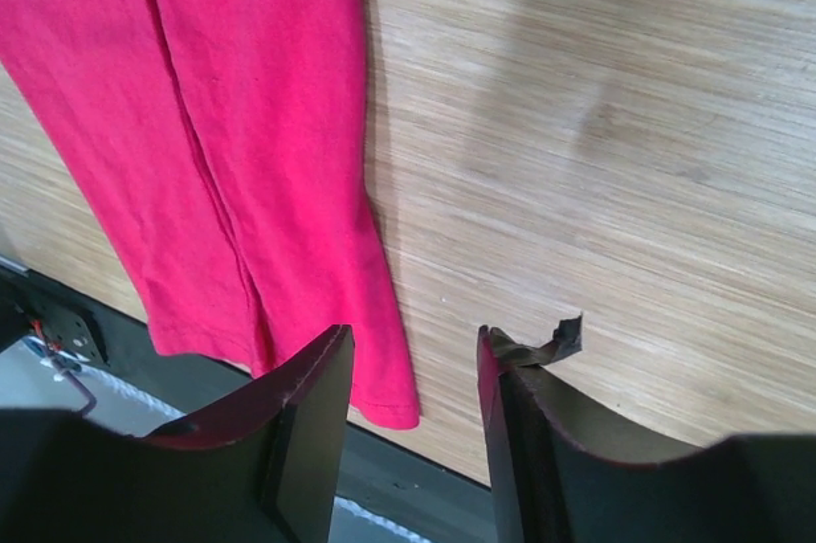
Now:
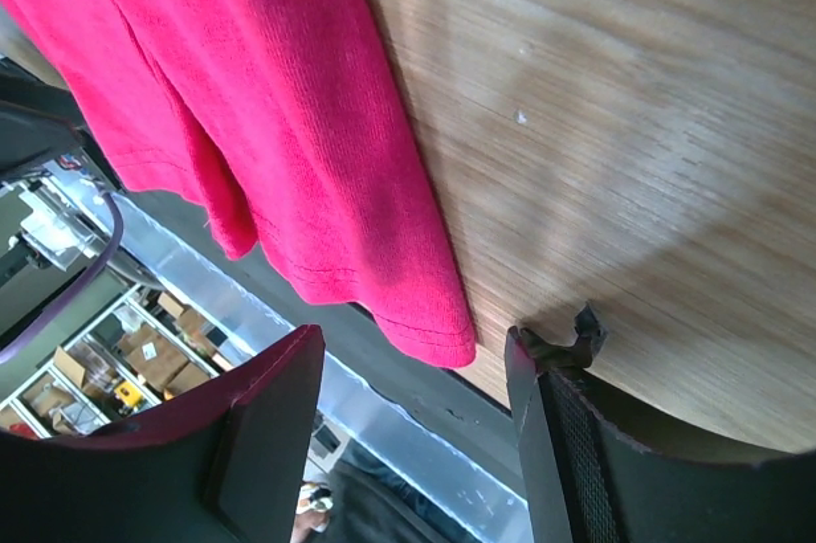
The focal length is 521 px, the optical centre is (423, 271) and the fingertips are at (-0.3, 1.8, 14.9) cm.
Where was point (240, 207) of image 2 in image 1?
[269, 354]
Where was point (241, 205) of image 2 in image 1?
[270, 353]
